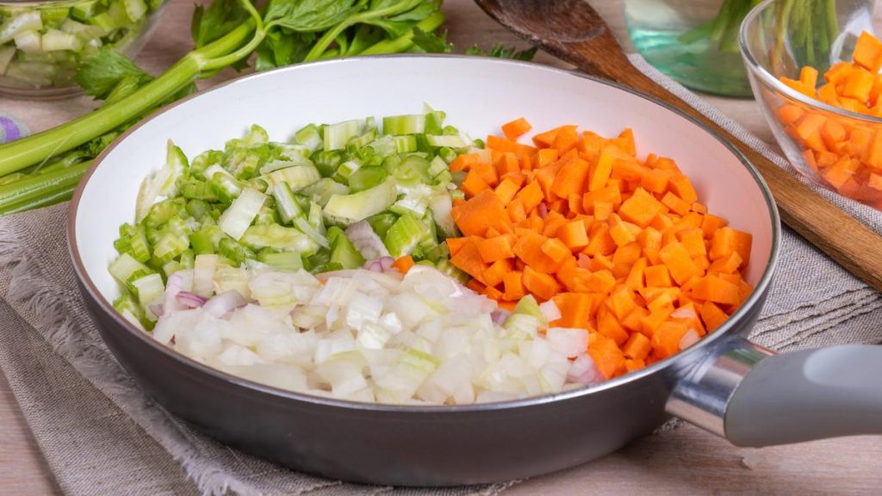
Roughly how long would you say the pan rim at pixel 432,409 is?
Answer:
236mm
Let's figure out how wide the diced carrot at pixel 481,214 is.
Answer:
17mm
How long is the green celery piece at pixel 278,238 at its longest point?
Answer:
30mm
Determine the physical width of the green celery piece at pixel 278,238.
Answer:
10mm
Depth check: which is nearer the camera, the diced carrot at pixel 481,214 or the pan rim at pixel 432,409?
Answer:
The pan rim
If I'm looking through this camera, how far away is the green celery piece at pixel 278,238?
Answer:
621mm
